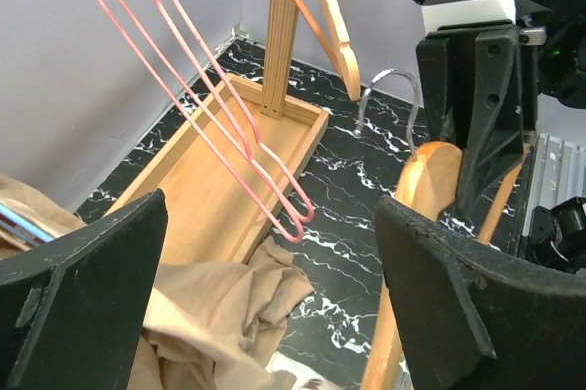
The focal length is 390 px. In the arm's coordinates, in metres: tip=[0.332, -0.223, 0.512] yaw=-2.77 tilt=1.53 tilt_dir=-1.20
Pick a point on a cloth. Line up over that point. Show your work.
Cloth: at (227, 350)
Where the gripper would land: (255, 385)
Offset right in the picture ≈ -0.019 m
Offset up in the picture ≈ -0.025 m (measured in the arm's xy plane; from this camera angle, the point appears above the landing spot)
Picture right, in the arm's axes = (cos(yaw), sin(yaw)) = (cos(-2.77), sin(-2.77)) = (-0.932, -0.363)
Picture up, in the arm's axes = (-sin(yaw), cos(yaw)) = (0.363, -0.932)
Move = offset right × picture right + offset up × picture up = -0.019 × (-0.932, -0.363) + (-0.025) × (0.363, -0.932) = (0.009, 0.030) m
Goal = tip + move = (0.332, -0.223) + (0.009, 0.030) = (0.341, -0.193) m
Length of the move = √(0.009² + 0.030²) = 0.031 m
Already lined up (within 0.02 m)? 0.031 ≥ 0.02, so no
